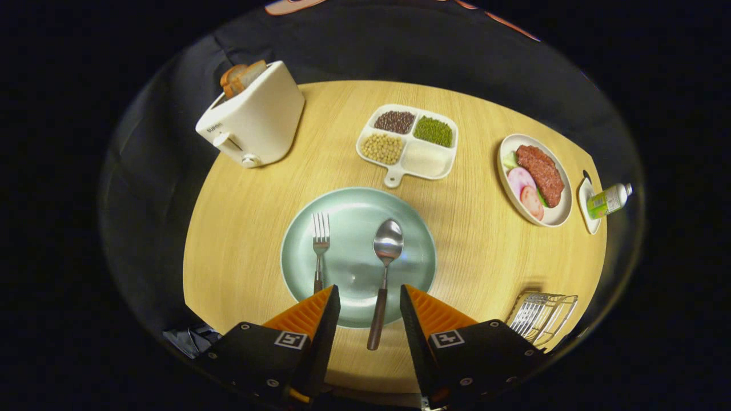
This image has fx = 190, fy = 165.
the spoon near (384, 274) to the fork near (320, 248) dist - 0.098 metres
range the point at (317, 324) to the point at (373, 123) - 0.352 metres
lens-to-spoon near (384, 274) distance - 0.234 metres
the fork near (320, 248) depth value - 0.253 metres
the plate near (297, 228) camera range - 0.251 metres
